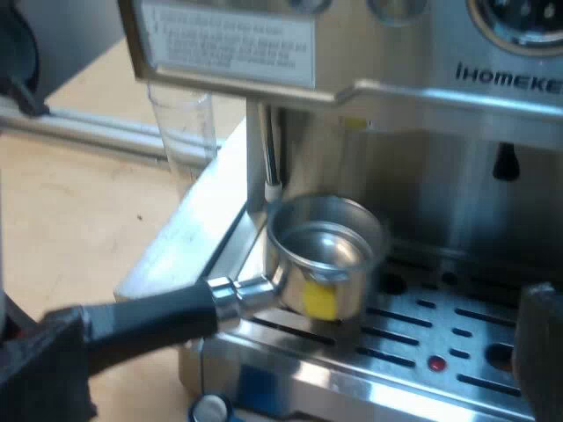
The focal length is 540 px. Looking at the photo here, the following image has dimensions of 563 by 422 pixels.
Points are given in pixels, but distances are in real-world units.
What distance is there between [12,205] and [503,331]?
451 mm

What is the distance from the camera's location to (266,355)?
33.2 centimetres

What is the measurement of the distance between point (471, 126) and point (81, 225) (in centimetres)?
40.3

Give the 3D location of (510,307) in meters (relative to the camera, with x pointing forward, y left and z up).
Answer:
(0.350, -0.143, -0.056)

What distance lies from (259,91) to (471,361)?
211 millimetres

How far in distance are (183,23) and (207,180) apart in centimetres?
26.1

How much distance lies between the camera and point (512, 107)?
0.187m

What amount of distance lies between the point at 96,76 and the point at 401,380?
0.573 meters

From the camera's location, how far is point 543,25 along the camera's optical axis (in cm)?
17.0

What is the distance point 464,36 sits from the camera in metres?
0.178

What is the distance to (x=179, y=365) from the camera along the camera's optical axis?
1.180 feet

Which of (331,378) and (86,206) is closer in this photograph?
(331,378)

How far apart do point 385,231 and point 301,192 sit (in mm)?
142

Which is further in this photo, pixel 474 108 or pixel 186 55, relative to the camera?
pixel 186 55

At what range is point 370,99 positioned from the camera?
20.3 centimetres

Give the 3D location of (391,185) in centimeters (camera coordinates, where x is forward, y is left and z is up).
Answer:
(36.7, -7.0, 2.4)

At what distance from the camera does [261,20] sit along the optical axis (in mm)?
196

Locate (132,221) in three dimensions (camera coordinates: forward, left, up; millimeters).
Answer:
(504, 147, -1)

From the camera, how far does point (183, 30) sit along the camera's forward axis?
209 mm

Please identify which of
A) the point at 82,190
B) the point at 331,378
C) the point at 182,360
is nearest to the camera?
the point at 331,378

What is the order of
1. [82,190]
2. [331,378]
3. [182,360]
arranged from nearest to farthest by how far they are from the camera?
[331,378] → [182,360] → [82,190]

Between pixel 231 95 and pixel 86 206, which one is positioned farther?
pixel 86 206

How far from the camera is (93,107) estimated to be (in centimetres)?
64.7
